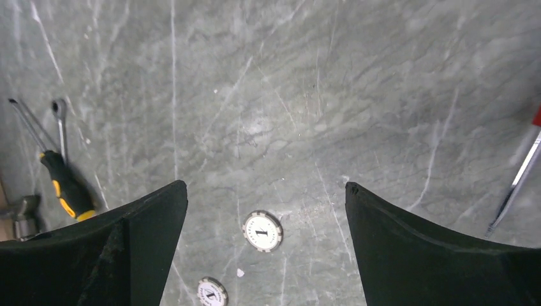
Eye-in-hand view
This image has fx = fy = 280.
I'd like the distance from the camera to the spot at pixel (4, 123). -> 0.410 meters.
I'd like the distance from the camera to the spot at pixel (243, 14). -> 0.224 meters.
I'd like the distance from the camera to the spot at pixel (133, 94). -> 0.291 meters.
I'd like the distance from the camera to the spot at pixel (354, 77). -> 0.200 meters.
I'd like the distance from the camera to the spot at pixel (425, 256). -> 0.068 meters.
